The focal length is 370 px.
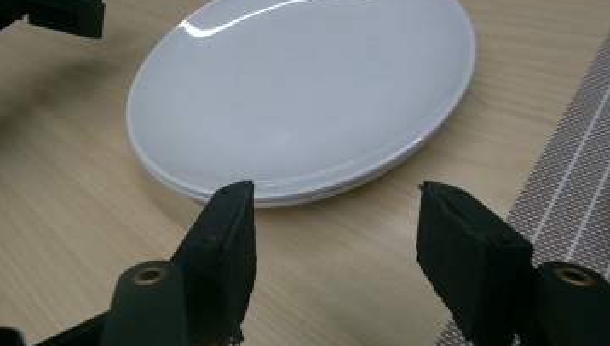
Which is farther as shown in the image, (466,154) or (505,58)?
(505,58)

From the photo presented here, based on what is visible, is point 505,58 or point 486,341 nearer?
point 486,341

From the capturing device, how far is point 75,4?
233mm

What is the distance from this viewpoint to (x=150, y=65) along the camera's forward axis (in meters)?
0.248

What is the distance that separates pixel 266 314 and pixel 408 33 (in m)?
0.183

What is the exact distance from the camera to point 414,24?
0.755ft

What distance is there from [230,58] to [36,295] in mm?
182

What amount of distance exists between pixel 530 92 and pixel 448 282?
0.158m

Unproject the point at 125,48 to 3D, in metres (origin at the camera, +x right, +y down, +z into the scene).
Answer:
(-0.152, -0.105, 0.313)

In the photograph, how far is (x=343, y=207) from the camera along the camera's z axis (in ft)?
0.583

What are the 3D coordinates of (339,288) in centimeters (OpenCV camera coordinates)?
(1.5, 4.9, 15.4)

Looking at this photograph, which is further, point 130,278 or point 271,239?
point 271,239

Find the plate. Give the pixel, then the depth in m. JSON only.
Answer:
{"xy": [302, 82], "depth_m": 0.233}

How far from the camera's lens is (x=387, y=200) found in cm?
17.5

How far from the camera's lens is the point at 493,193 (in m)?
0.166

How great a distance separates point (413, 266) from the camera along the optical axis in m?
0.154

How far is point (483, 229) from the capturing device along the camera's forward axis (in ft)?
0.244

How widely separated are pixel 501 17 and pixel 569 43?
0.044 metres
